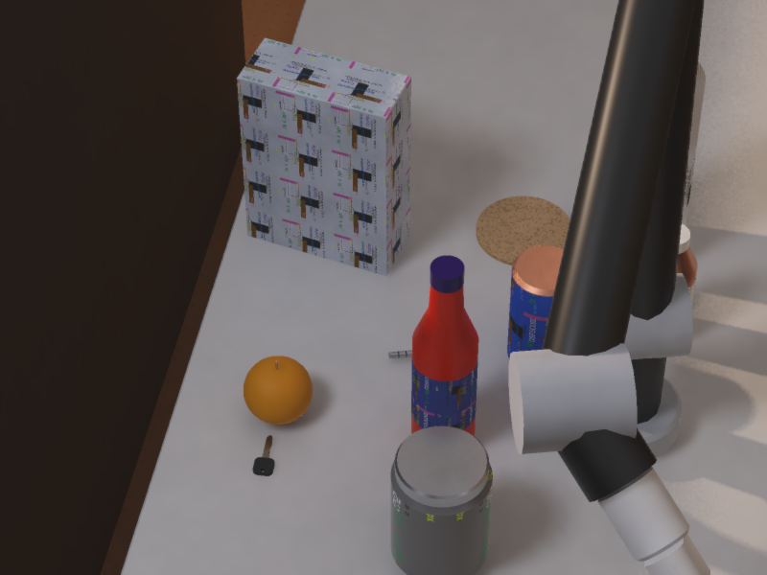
(1) The box at (326, 154): more than 1 metre from the lens or not? Answer yes or no.
Solution: Yes.
(2) does the surface at (593, 67) sit further than 6 metres away from the lens
Answer yes or no.
Solution: No.
(3) Is the coaster at (521, 226) less than 4 metres out from the lens? Answer yes or no.
Solution: Yes.
(4) Judge whether the surface at (408, 103) lies more than 4.6 metres away from the camera. Answer yes or no.
Solution: No.
(5) Estimate the distance from the camera to the jar at (440, 503).
Solution: The camera is 1.85 metres from the jar at (440, 503).
